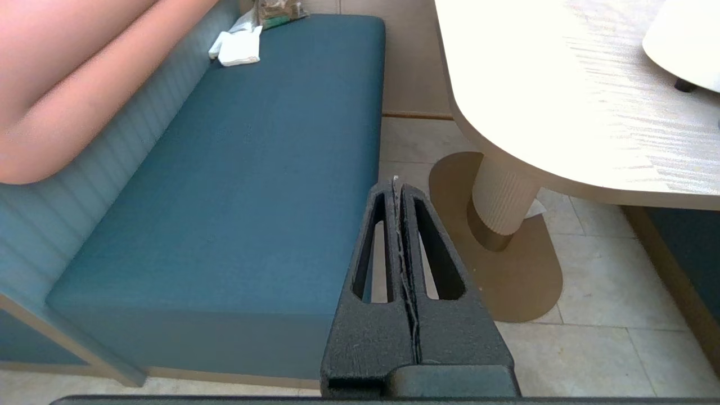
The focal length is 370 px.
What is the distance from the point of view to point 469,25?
23.38 inches

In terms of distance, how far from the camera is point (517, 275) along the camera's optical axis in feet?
3.713

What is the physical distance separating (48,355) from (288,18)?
1.208 metres

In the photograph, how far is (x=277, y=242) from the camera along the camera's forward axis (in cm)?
66.6

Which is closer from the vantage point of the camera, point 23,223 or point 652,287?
point 23,223

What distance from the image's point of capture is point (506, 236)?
3.724ft

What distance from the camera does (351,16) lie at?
1318 millimetres

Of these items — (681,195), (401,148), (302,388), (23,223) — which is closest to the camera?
(681,195)

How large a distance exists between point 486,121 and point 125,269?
2.074 feet

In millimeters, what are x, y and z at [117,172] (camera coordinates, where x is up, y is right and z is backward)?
(72, -517, -768)

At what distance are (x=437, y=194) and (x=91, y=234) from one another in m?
1.036

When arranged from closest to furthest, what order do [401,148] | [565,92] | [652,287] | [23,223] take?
[565,92] < [23,223] < [652,287] < [401,148]

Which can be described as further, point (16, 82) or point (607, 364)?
point (607, 364)

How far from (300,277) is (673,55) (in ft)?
1.989

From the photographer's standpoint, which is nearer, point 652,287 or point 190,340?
point 190,340

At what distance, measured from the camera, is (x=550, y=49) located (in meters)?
0.540

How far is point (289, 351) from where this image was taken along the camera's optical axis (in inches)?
27.31

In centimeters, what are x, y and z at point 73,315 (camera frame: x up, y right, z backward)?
(-19.5, -51.6, -64.8)

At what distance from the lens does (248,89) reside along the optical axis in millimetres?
1013

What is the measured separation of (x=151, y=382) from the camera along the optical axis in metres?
0.889

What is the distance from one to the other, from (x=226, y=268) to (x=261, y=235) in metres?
0.085

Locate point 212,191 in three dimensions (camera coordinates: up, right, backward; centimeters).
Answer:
(3.1, -30.8, -75.4)

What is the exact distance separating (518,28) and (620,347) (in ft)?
3.005
